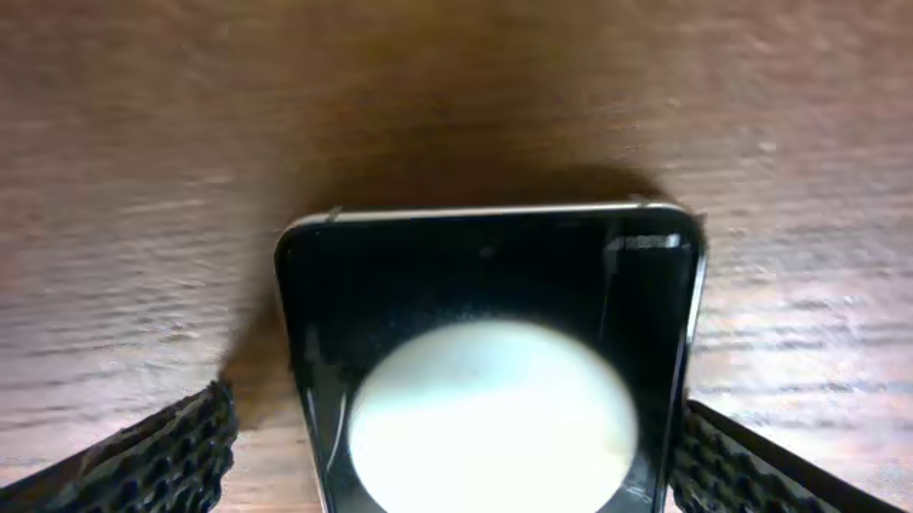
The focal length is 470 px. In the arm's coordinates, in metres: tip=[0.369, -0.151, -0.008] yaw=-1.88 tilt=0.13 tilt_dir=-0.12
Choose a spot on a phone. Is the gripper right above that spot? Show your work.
Phone: at (487, 284)
Going straight down, the gripper lands at: (452, 420)
Error right in the image ≈ 0.005 m
Error up in the image ≈ 0.033 m
Image right, in the arm's axes = (cos(yaw), sin(yaw)) = (cos(-1.88), sin(-1.88)) = (-0.304, -0.953)
Image up, in the arm's axes = (-sin(yaw), cos(yaw)) = (0.953, -0.304)
Move = error right × image right + error up × image up = 0.005 × (-0.304, -0.953) + 0.033 × (0.953, -0.304) = (0.030, -0.015) m
Target = tip + move = (0.369, -0.151) + (0.030, -0.015) = (0.399, -0.166) m
Distance to move = √(0.030² + (-0.015)²) = 0.034 m
Lined up (within 0.02 m)? 0.034 ≥ 0.02, so no
